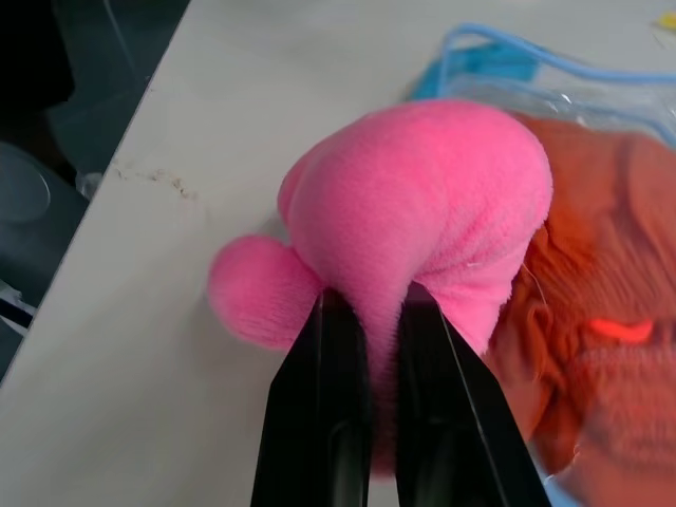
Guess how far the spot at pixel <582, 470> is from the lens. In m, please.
It's 0.137 m away.
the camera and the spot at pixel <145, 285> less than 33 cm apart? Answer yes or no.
yes
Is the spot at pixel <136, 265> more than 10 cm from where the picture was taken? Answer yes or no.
yes
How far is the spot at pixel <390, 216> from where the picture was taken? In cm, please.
7.6 cm, roughly.
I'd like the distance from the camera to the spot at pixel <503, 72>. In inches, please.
Close to 11.0 in.
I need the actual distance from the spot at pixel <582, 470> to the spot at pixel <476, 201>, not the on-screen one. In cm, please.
It's about 11.0 cm.
